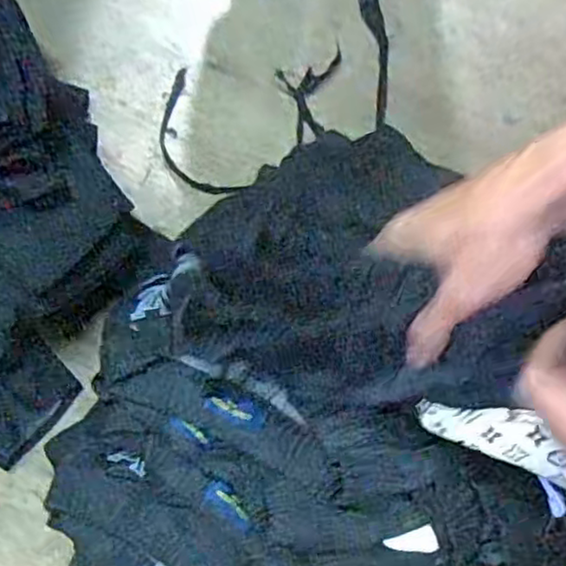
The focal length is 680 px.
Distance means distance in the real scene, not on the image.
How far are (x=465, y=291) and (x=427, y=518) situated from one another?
0.200 meters

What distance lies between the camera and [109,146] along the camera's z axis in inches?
41.20

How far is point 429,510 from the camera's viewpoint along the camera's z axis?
0.491m

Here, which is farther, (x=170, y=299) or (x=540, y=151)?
(x=170, y=299)

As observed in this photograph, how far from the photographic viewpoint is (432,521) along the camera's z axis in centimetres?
49.2

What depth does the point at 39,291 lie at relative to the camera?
0.865 meters

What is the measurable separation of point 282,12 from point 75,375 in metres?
0.640

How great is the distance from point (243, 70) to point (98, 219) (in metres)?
0.359

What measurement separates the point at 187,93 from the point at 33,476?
24.07 inches

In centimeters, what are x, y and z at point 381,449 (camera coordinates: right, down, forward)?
(6.9, 12.1, 48.2)

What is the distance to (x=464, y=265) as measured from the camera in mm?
372

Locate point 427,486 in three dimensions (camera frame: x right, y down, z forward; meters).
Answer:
(0.104, 0.151, 0.492)

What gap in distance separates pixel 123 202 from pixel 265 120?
11.02 inches

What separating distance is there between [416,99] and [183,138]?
36.9 cm

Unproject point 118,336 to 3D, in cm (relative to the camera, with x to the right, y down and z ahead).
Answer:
(-13.4, 4.5, 53.7)

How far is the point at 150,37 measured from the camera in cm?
109.9

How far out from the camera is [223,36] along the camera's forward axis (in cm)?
110.9

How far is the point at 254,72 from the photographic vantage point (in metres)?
1.106

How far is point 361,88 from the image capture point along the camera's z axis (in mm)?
1120
